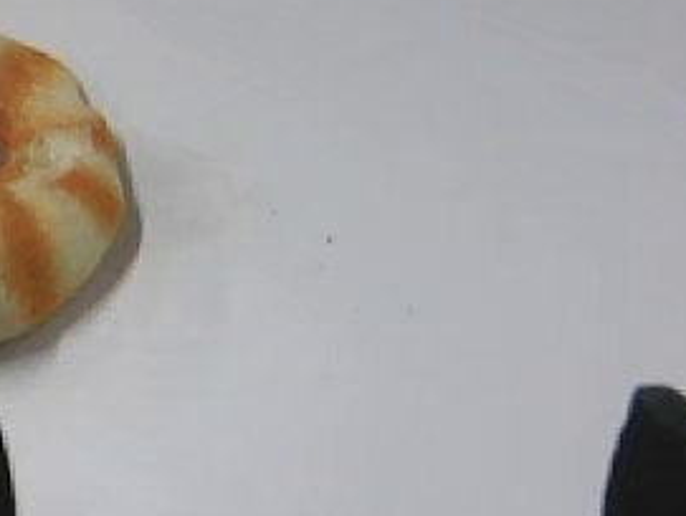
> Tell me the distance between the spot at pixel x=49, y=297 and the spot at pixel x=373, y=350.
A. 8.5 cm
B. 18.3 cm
A
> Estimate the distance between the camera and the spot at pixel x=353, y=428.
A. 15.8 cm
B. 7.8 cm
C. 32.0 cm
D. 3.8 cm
C
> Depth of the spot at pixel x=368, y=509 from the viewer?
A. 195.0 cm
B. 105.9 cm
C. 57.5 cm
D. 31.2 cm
D
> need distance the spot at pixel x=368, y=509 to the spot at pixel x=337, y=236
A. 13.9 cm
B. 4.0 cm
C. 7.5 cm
C
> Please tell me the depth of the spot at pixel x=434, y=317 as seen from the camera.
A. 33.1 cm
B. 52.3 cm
A
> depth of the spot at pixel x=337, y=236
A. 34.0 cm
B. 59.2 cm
A
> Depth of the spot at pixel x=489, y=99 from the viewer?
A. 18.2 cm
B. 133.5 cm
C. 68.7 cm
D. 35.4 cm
D
